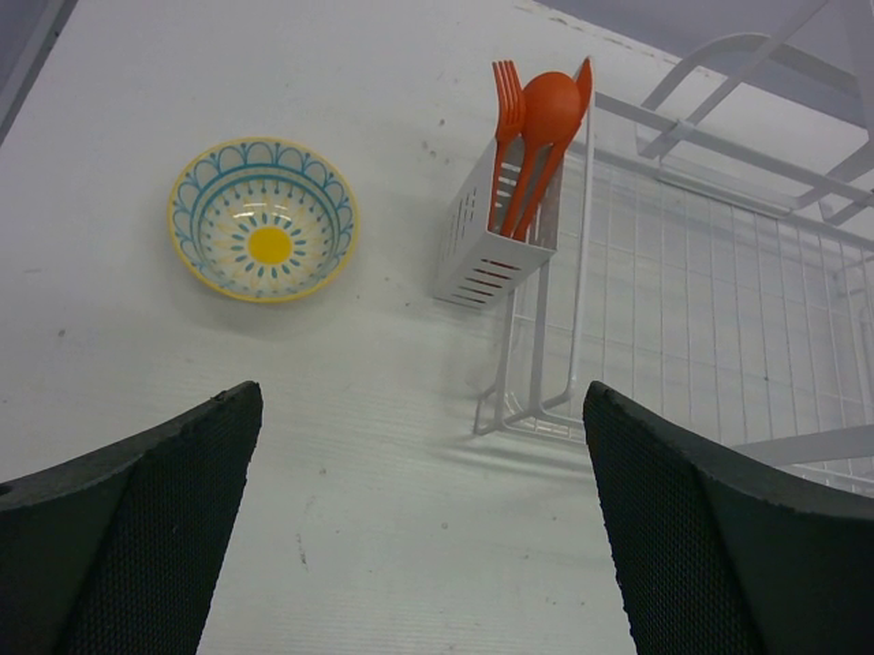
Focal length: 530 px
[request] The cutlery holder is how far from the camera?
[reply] Depth: 14.0 inches.
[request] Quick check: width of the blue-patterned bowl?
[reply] Approximately 4.7 inches.
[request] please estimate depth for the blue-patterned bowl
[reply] Around 15.4 inches.
